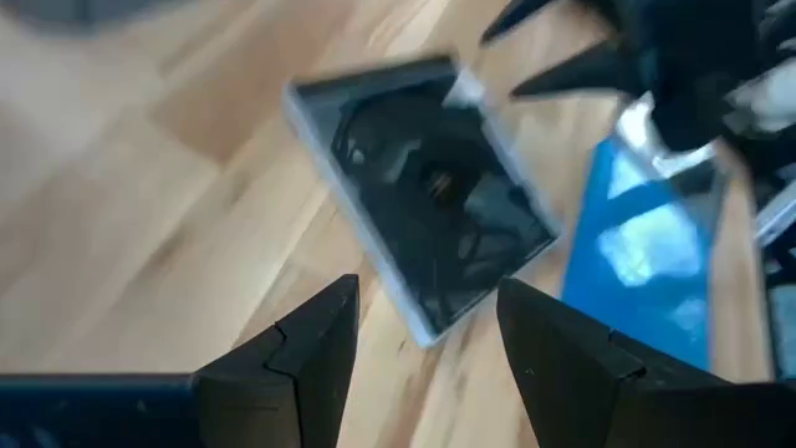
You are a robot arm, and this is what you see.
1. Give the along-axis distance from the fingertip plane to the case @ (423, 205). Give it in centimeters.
Around 12.1 centimetres.
